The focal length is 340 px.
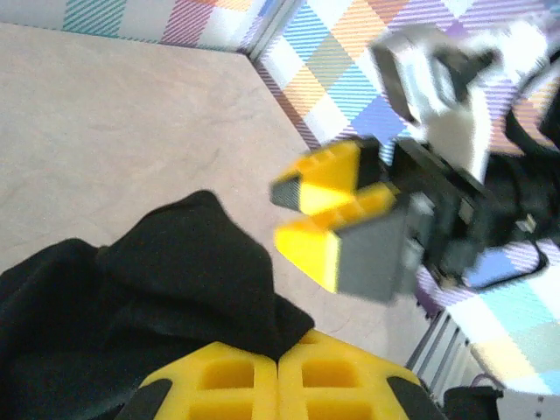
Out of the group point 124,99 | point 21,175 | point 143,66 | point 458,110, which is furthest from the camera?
point 143,66

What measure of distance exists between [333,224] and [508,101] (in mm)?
571

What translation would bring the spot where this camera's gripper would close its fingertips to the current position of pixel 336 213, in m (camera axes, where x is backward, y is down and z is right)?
(-0.077, -0.034, 0.030)

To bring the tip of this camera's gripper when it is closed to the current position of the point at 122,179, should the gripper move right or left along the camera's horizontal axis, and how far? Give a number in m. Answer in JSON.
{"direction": "left", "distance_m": 0.195}

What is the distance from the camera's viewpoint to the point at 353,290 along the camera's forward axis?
0.173 meters

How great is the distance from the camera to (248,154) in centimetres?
61.0

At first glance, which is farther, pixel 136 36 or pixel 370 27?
pixel 370 27

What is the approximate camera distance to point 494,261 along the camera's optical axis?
2.099 feet

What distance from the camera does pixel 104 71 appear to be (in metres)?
0.514

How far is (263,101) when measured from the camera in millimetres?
736

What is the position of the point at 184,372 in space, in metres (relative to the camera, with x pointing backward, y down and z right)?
(-0.066, 0.031, -0.017)

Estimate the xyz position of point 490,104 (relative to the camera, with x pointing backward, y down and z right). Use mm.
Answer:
(-582, -183, 369)

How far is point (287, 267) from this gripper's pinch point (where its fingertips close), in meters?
0.432

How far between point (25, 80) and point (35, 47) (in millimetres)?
69

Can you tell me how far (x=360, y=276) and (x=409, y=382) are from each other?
109mm

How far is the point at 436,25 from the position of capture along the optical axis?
1.972ft

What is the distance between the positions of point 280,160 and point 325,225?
0.502 meters

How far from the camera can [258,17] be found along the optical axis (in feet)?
2.491

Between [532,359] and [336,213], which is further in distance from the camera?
[532,359]

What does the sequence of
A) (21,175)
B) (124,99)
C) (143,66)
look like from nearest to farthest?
(21,175), (124,99), (143,66)

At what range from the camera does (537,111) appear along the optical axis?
542 millimetres

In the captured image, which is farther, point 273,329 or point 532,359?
point 532,359

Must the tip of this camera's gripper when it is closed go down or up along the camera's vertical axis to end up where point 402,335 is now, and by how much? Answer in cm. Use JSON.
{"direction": "down", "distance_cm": 18.1}

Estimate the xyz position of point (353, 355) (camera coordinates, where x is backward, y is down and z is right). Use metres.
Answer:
(-0.071, 0.030, 0.016)

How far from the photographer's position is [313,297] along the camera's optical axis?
0.520 meters

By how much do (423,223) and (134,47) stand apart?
1.947 feet

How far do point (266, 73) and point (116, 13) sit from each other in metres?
0.375
